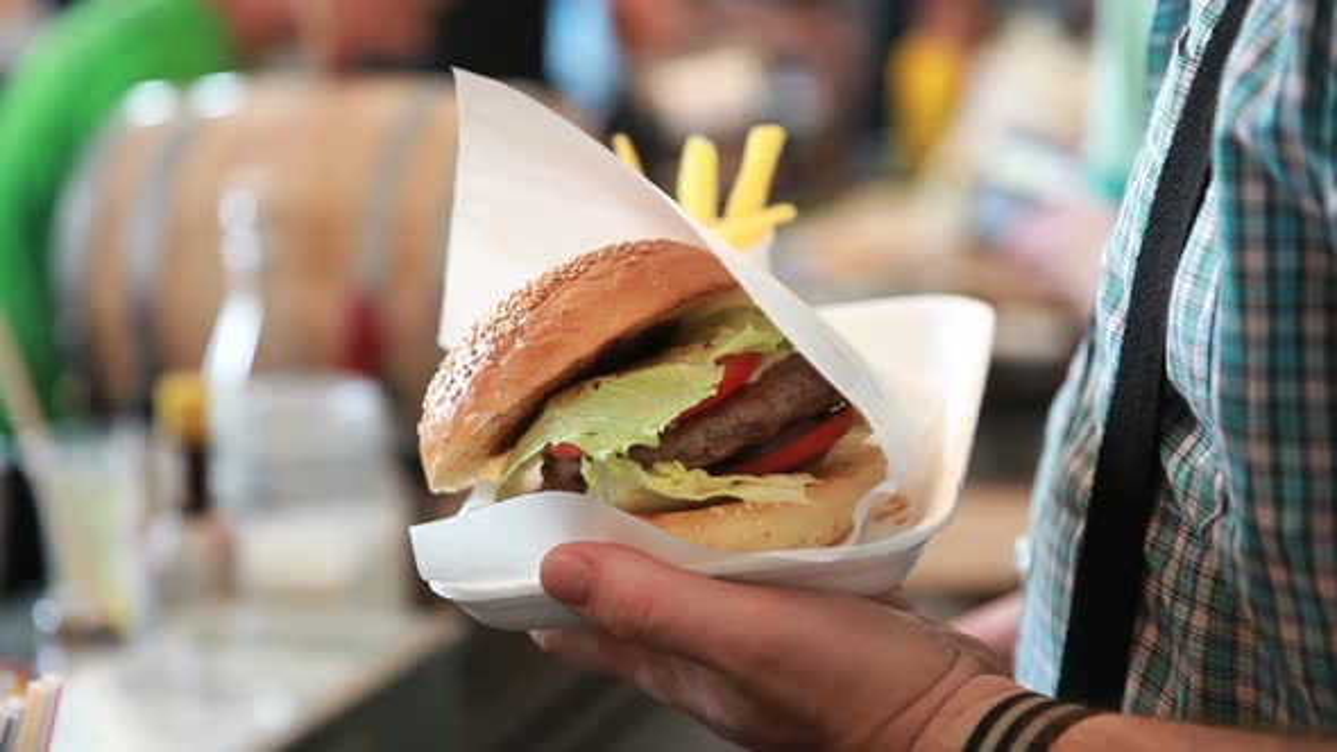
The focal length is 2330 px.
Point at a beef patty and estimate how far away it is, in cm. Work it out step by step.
Pixel: (726, 424)
Edge pixels: (544, 488), (830, 386)
Apparent span = sqrt((830 - 544)**2 + (488 - 386)**2) = 304 px
Real span ~ 8.4 cm
Depth = focal length * real span / apparent span = 2330 * 8.4 / 304 = 64.4 cm
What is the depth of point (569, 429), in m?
0.621
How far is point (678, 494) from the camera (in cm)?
62.5
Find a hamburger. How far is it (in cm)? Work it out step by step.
Pixel: (651, 404)
Edge pixels: (447, 354), (882, 463)
Apparent span = sqrt((882 - 447)**2 + (463 - 354)**2) = 448 px
Real span ~ 12.3 cm
Depth = focal length * real span / apparent span = 2330 * 12.3 / 448 = 64.0 cm
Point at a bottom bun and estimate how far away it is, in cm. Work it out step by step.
Pixel: (785, 517)
Edge pixels: (660, 528), (884, 476)
Apparent span = sqrt((884 - 660)**2 + (528 - 476)**2) = 230 px
Real span ~ 6.2 cm
Depth = focal length * real span / apparent span = 2330 * 6.2 / 230 = 62.8 cm
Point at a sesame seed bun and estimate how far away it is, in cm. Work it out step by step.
Pixel: (572, 349)
Edge pixels: (472, 331), (866, 490)
Apparent span = sqrt((866 - 472)**2 + (490 - 331)**2) = 425 px
Real span ~ 11.6 cm
Depth = focal length * real span / apparent span = 2330 * 11.6 / 425 = 63.6 cm
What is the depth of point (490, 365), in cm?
63.4
